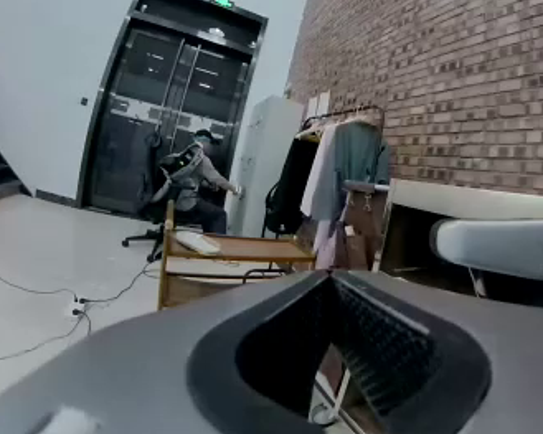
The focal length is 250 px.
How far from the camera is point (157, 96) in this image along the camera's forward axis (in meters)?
3.16

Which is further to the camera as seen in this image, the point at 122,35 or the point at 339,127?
the point at 122,35

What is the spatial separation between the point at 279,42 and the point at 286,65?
1.284 ft

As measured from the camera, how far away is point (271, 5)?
3021mm

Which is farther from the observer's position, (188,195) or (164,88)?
(164,88)

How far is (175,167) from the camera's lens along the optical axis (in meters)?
2.32

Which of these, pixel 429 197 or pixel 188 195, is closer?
pixel 429 197

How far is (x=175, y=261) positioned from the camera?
245.5 cm

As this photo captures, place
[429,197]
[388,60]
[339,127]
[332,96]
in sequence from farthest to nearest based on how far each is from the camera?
1. [332,96]
2. [388,60]
3. [339,127]
4. [429,197]

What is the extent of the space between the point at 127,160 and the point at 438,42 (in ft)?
12.35

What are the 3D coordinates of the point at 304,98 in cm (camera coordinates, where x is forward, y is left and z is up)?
(273.8, -36.6, 141.8)

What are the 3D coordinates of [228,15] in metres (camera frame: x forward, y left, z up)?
(2.984, 0.785, 2.924)

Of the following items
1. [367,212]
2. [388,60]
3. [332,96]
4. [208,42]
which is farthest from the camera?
[208,42]

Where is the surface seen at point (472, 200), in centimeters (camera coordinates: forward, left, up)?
(48.9, -48.4, 1.6)

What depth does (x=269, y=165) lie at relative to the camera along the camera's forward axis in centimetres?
273.6

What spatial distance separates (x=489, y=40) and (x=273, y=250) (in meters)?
1.54

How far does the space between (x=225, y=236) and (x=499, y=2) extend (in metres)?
1.90

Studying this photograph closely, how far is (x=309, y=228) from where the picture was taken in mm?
2318

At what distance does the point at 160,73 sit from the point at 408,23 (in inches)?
127.29

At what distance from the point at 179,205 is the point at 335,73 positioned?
1990 mm

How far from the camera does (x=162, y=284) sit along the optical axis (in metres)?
1.04

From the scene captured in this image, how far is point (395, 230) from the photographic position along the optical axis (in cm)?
77.9

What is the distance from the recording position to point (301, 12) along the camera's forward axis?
317.5 cm
